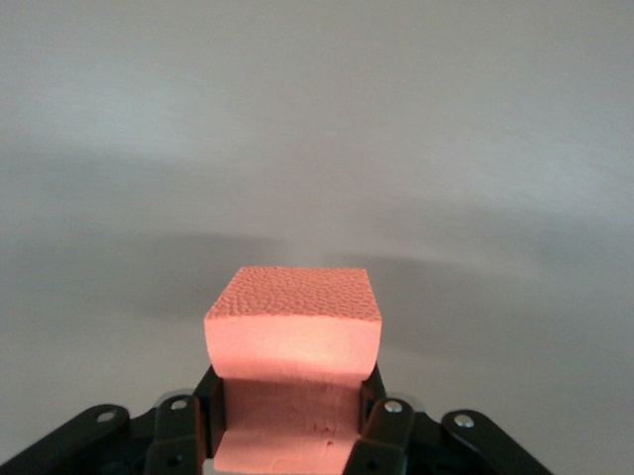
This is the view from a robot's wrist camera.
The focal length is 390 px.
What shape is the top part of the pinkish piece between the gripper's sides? It is blocky, with flat faces and straight edges.
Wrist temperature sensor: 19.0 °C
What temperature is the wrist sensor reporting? 19.0 °C
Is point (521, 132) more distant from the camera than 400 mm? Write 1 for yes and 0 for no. 0
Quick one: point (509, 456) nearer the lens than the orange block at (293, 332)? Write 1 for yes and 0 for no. 1
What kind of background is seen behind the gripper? A plain, smooth grey surface
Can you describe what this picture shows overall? A black robotic gripper reaches in from the bottom of the view, with a salmon-pink piece between its two sides. The piece has a rough, pitted top and a brightly lit front. Behind it is a plain grey area with soft shadows and nothing else on it.
